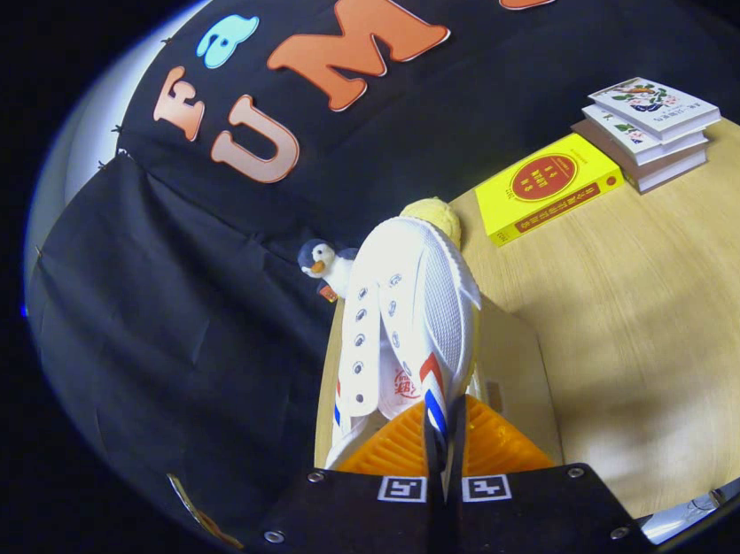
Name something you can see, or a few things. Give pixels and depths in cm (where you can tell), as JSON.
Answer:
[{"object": "yellow book", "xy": [549, 188], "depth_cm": 39.2}, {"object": "small penguin toy", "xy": [323, 267], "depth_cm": 68.7}, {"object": "pale panel", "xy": [518, 375]}, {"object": "white shoe", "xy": [409, 322]}, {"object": "light wooden table", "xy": [691, 322], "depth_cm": 15.5}]

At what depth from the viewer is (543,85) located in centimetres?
42.7

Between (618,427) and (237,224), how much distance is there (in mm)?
1240

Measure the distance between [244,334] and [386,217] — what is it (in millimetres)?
690

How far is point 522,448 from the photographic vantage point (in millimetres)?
78

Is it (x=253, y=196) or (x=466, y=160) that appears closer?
(x=466, y=160)

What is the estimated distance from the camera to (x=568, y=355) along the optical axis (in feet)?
0.883

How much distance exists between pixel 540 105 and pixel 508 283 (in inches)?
19.89

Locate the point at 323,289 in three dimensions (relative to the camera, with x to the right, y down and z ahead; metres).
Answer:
(-0.123, 0.038, 0.761)

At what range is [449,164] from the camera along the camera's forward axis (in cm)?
68.6

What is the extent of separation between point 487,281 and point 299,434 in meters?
0.915

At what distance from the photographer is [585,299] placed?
0.949 feet

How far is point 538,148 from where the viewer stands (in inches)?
22.30

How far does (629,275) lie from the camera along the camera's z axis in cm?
25.0

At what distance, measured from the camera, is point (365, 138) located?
0.684 m

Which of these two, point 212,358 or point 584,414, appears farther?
point 212,358

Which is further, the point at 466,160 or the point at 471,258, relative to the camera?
the point at 466,160

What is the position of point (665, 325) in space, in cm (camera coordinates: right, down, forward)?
(30.6, 6.1, 18.4)
